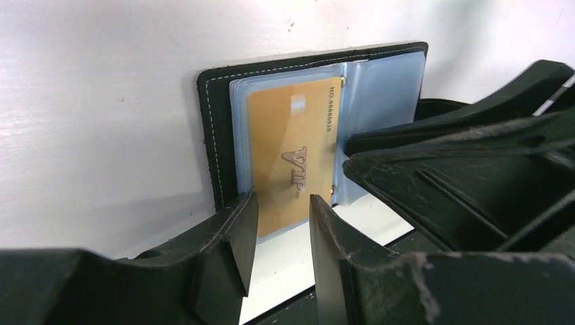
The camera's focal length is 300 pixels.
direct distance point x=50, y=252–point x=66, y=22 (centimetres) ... 9.0
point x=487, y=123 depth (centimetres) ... 16.2
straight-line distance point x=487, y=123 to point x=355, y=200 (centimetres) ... 9.4
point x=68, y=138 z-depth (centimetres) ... 10.3
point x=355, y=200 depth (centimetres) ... 21.2
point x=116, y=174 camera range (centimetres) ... 11.7
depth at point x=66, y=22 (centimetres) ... 9.0
